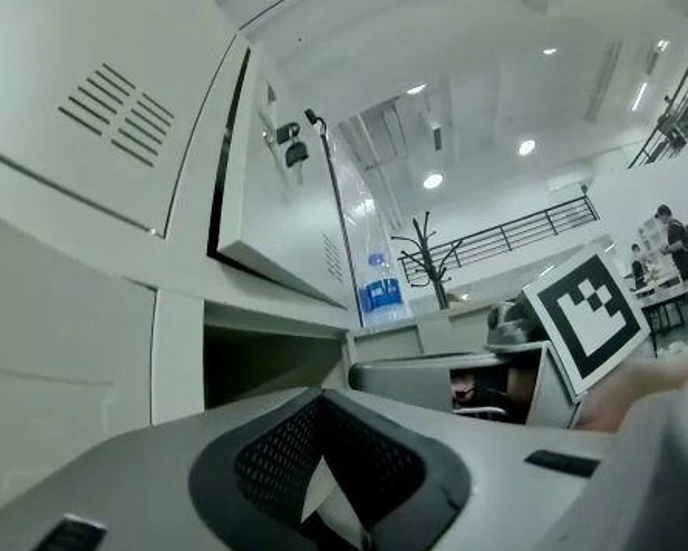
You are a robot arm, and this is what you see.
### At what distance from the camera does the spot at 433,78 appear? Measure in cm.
104

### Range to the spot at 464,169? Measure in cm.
479

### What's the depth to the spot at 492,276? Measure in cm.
513

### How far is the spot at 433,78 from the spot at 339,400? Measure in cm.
158

